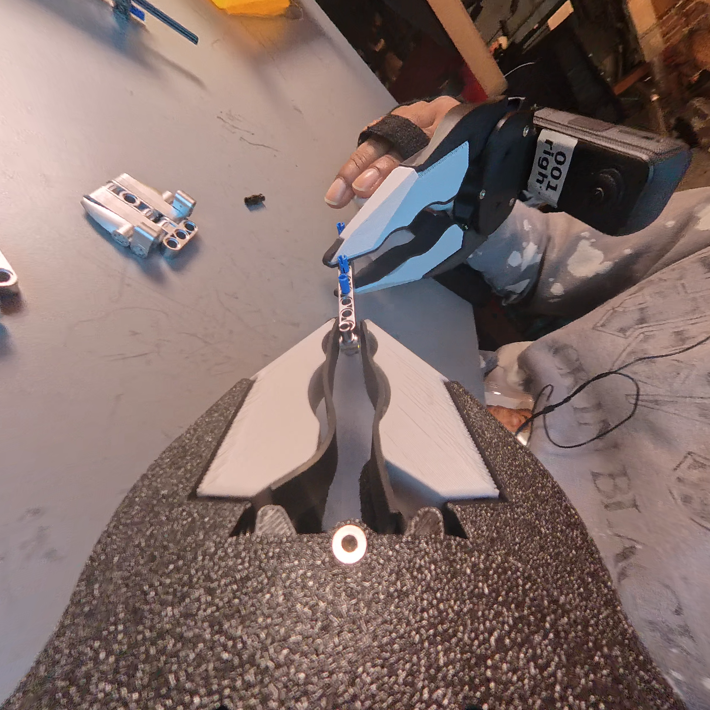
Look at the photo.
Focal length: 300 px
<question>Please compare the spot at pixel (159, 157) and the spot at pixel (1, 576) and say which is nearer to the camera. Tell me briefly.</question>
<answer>Going with the spot at pixel (1, 576).</answer>
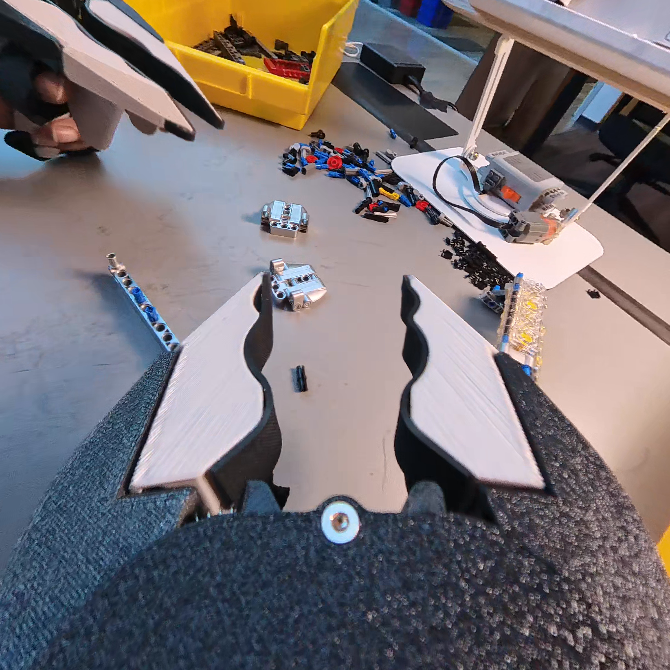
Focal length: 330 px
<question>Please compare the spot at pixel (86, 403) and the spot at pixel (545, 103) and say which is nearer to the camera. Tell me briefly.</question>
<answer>Going with the spot at pixel (86, 403).</answer>
